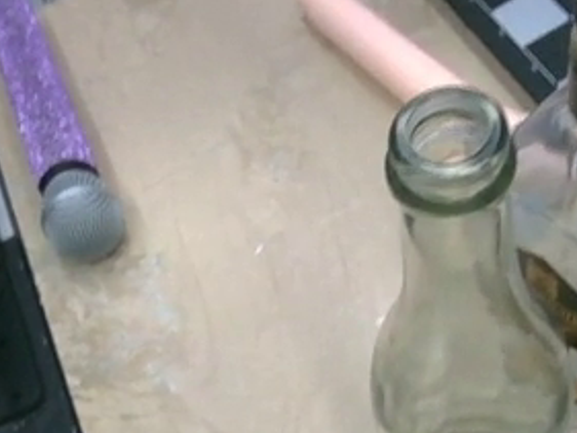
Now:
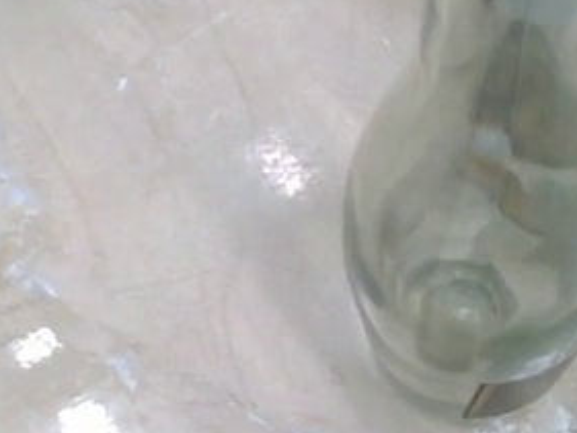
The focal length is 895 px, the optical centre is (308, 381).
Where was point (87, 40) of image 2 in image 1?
[241, 213]
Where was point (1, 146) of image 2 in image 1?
[162, 277]
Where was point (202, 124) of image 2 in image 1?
[310, 287]
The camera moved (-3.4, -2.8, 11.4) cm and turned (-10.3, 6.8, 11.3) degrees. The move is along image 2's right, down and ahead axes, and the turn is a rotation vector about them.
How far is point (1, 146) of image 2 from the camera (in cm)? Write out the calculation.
In image 1: (162, 277)
Lens distortion: small
With the camera's turn undone = (162, 277) rotated by (10.3, -6.8, -11.3) degrees = (8, 148)
Disparity in x = 8 - 1 = 7 px, too small to triangulate
Depth ≈ 42.1 cm
